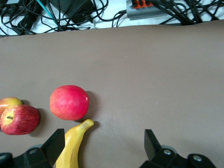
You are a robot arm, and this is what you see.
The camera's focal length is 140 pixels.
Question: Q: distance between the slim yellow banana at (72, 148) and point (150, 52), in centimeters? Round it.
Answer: 25 centimeters

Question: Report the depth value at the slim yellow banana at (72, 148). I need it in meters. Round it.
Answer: 0.25 meters

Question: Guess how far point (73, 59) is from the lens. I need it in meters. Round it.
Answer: 0.37 meters

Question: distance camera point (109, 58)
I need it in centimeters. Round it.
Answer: 33 centimeters

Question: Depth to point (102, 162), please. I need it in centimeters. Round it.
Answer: 26 centimeters

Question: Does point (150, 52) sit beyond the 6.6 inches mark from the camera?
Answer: yes

